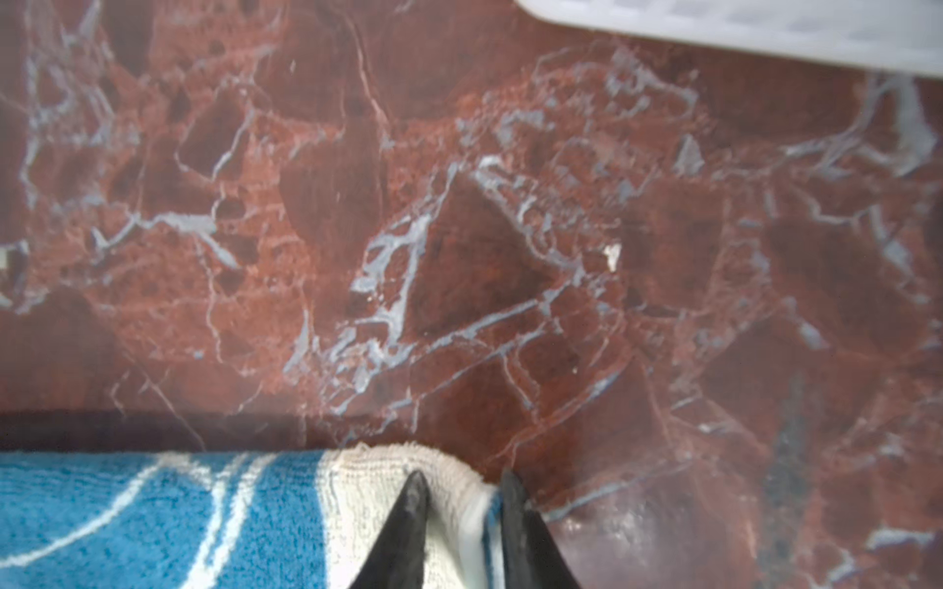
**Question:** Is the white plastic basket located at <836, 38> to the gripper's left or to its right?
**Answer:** Right, I think.

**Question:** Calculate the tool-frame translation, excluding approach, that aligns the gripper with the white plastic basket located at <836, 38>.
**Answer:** Move 0.090 m right and 0.103 m up.

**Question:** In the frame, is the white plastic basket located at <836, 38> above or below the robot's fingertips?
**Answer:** In the frame, the white plastic basket located at <836, 38> is above the robot's fingertips.

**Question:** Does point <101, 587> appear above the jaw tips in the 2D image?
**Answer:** No.

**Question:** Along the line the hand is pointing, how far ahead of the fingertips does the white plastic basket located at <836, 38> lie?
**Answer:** Roughly 0.033 m.

